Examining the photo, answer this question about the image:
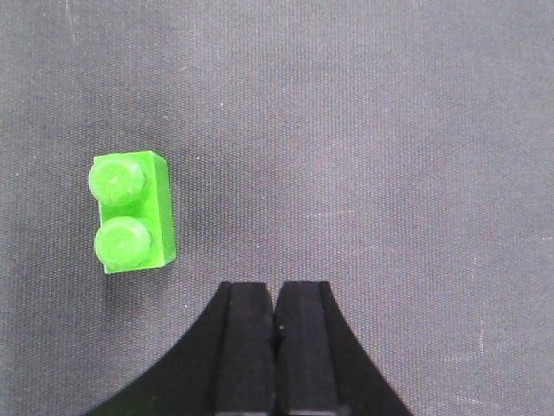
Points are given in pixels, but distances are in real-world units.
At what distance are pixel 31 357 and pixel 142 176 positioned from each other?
130 mm

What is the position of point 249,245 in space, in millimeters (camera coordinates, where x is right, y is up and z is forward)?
(-10, -34, 255)

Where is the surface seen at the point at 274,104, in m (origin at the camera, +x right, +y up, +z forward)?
(0.005, 0.051, 0.257)

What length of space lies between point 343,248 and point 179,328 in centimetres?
10.6

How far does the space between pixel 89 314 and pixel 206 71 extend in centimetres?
15.8

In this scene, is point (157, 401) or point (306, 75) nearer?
point (157, 401)

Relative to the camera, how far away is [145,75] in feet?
0.843

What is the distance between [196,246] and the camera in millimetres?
254

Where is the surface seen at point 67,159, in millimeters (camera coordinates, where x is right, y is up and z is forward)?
(-117, 18, 253)

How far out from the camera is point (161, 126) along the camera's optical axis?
25.6 cm

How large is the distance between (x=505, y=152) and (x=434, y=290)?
0.093 meters

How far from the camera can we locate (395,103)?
0.847 ft

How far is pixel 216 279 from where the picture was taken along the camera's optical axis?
253 millimetres

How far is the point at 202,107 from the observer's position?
257 mm

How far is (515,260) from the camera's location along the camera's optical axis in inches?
10.09

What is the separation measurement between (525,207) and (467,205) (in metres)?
0.035

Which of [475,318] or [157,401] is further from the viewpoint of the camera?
[475,318]

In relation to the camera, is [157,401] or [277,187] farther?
[277,187]

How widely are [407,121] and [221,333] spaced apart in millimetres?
207

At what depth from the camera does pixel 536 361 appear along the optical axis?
259mm

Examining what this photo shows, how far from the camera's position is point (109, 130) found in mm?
255
